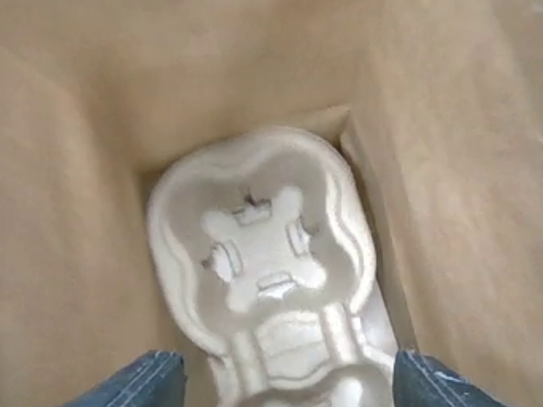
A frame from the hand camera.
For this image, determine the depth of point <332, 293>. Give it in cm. About 33.9 cm.
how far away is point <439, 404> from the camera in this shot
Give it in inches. It's about 4.1 in away.
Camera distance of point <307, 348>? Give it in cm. 33.4 cm, roughly.
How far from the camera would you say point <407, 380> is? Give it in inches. It's roughly 5.3 in from the lens.
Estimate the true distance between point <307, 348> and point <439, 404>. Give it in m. About 0.233 m apart.
